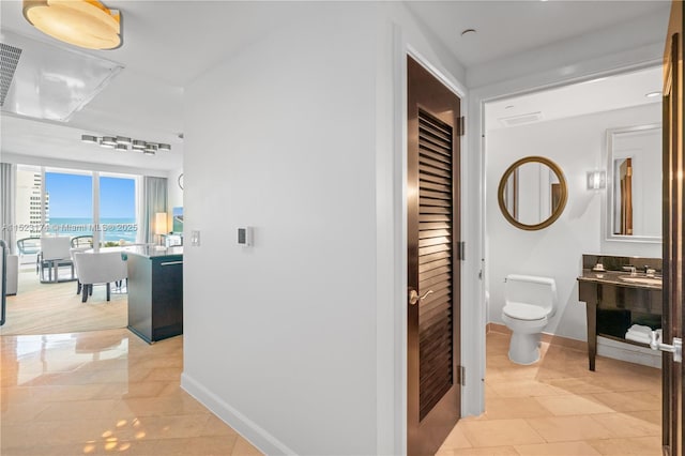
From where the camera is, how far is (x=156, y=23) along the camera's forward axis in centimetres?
174

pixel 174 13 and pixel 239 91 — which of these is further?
pixel 239 91

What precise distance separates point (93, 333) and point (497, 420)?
412 centimetres

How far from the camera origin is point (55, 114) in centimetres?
315

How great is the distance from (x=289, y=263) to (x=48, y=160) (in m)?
7.07

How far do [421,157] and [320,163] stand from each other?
527 mm

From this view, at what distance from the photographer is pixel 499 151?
3.70 m

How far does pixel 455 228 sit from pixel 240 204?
130 cm

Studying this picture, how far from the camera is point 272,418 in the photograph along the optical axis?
6.01ft

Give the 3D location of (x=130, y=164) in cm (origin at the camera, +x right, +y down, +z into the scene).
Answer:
(-447, -134, 716)

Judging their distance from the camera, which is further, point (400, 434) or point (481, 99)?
point (481, 99)

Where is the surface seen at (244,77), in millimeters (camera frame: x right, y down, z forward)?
(-566, -869, 1967)

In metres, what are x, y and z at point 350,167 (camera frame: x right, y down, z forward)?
(0.03, -0.26, 1.46)

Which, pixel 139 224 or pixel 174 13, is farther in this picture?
pixel 139 224

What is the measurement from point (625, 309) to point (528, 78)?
7.11 feet

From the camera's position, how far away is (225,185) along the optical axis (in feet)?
6.95

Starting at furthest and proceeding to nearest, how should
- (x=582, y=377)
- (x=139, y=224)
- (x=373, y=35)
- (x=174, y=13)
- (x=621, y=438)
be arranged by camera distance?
1. (x=139, y=224)
2. (x=582, y=377)
3. (x=621, y=438)
4. (x=174, y=13)
5. (x=373, y=35)

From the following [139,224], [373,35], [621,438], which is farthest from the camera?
[139,224]

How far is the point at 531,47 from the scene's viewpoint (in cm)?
193

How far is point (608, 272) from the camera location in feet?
10.1

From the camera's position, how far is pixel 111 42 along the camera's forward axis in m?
1.68

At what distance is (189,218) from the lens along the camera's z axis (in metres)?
2.45

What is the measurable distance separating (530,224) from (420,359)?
2.47m
